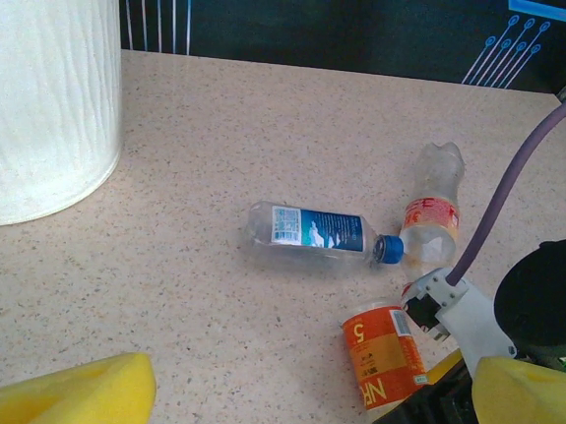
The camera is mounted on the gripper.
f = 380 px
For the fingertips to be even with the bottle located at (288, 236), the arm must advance 24.9 cm.
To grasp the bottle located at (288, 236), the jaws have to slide left.
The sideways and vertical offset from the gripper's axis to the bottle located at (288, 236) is 2.3 cm to the left and 9.0 cm down.
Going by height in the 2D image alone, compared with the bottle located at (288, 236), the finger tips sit lower.
